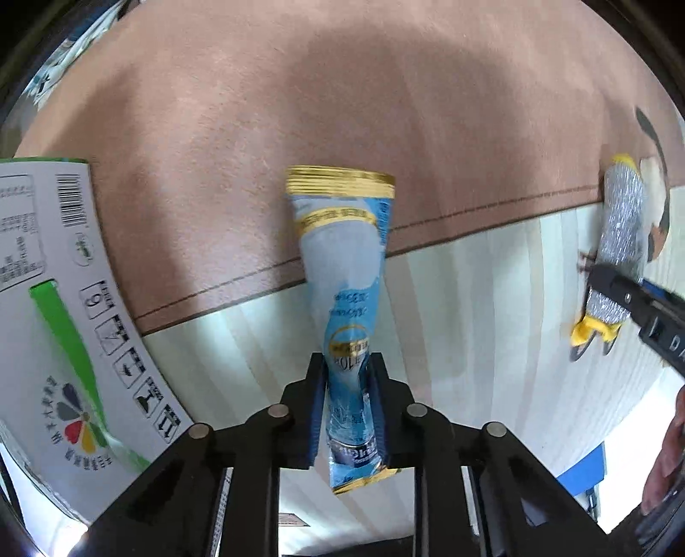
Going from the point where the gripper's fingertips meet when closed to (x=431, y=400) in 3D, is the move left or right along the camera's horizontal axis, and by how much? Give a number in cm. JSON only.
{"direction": "right", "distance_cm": 5.3}

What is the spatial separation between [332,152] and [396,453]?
0.11 m

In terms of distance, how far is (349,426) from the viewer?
10.7 centimetres

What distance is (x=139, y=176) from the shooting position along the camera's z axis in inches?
3.32

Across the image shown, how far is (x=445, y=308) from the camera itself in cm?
12.1

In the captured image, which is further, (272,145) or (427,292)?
(427,292)

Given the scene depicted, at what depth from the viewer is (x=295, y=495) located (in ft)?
0.52

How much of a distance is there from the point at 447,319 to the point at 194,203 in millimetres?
129

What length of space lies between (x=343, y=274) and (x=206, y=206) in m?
0.06

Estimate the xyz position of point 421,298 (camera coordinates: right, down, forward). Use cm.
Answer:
(3.6, 0.4, 11.8)

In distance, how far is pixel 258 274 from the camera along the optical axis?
10.6cm

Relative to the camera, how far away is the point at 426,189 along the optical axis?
4.01 inches

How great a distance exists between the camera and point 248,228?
0.325 ft

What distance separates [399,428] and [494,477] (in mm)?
34

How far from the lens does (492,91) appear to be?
0.279 ft

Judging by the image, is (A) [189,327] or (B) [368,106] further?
(A) [189,327]

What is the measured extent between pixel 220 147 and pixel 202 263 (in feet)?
0.16

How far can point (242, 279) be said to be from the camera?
10.5 centimetres

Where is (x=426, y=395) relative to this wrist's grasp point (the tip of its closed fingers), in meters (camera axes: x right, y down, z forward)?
(0.049, 0.027, 0.009)

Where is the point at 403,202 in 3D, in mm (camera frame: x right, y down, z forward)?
(25, -36, 103)

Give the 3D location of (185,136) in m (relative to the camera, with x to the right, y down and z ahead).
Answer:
(-0.068, -0.066, 0.082)

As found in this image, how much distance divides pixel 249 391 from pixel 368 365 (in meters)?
0.07

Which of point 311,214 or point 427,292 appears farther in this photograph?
point 427,292

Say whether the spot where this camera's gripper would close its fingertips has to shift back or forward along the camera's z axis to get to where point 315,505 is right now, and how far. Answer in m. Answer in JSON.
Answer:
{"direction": "forward", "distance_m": 0.035}

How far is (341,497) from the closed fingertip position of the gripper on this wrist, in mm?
140
